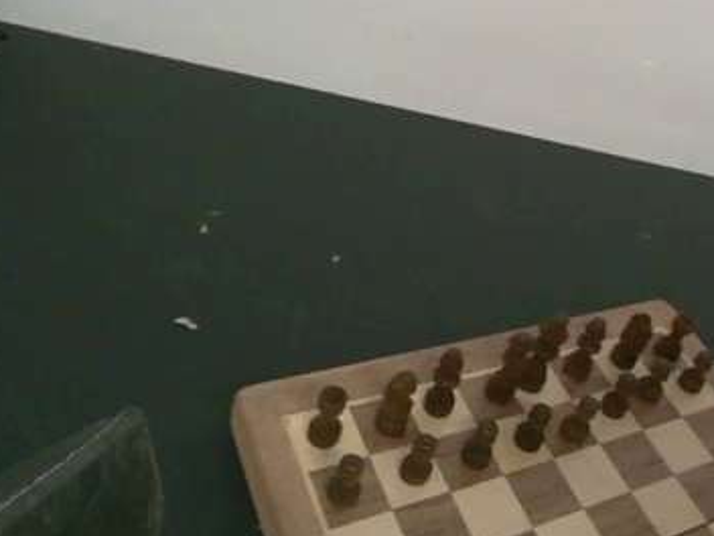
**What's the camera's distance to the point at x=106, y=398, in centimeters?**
42.9 centimeters

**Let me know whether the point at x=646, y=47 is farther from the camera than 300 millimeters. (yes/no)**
Yes

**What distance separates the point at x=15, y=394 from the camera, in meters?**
0.423 meters

